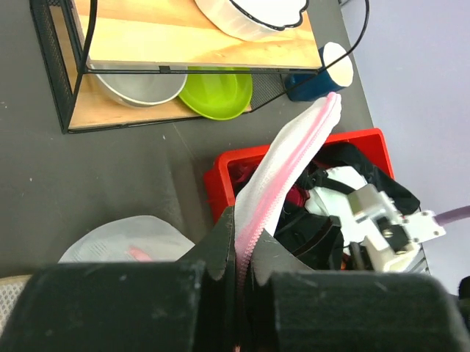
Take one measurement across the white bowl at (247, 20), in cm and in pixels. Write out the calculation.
Physical size: about 9.5 cm
Edge pixels: (211, 20), (302, 20)
Size in pixels = 302 - 211 = 91 px
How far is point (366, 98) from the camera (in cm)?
78.8
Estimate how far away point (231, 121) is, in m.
0.49
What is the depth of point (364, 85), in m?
0.79
